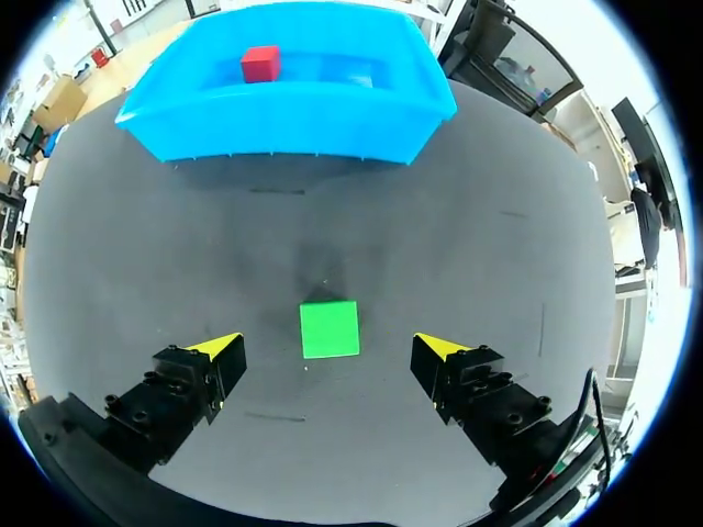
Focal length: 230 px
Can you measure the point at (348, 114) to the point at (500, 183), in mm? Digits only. 163
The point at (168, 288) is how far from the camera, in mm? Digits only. 134
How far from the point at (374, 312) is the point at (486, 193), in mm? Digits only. 145
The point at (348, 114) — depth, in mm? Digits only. 116
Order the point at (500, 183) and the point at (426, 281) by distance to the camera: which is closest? point at (426, 281)
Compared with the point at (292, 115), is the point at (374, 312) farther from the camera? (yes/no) Yes
